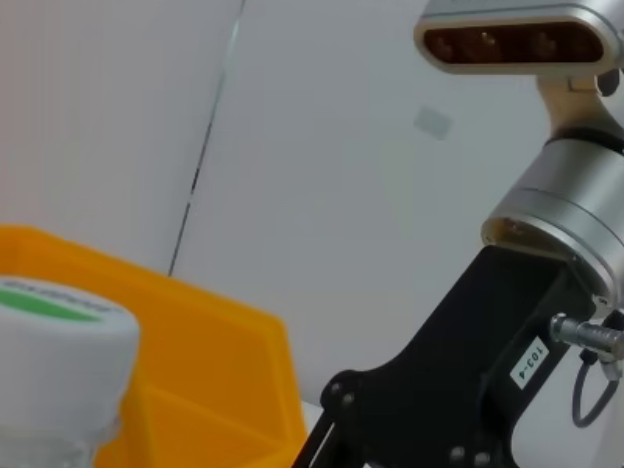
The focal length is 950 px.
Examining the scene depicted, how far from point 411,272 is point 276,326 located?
336mm

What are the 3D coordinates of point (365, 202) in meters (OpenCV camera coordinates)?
(0.046, -0.028, 0.816)

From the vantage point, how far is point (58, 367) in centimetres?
14.1

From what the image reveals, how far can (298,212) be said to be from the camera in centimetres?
83.0

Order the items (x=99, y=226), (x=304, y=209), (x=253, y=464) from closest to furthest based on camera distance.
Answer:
(x=253, y=464) → (x=99, y=226) → (x=304, y=209)

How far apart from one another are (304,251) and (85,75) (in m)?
0.28

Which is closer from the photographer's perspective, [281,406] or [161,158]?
[281,406]

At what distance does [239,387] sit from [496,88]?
0.41m

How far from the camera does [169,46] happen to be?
28.56 inches

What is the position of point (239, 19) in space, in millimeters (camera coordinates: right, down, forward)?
(-64, -188, 831)

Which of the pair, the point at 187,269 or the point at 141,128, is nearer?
the point at 141,128

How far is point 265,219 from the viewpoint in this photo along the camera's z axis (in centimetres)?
83.7

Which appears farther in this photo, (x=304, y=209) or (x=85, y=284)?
(x=304, y=209)

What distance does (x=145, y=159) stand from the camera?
748 millimetres

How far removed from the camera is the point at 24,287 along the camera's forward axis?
0.16 meters

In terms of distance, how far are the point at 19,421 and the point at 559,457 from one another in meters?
0.71

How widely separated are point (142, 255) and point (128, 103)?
15.2 centimetres

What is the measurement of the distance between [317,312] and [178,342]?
34.0 centimetres

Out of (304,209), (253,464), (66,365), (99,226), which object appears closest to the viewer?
(66,365)

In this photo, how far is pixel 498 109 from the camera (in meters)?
0.79

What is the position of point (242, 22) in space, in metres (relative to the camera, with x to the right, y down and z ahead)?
(-0.061, -0.185, 0.828)

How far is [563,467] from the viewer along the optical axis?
2.592ft

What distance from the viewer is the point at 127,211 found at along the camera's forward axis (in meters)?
0.75
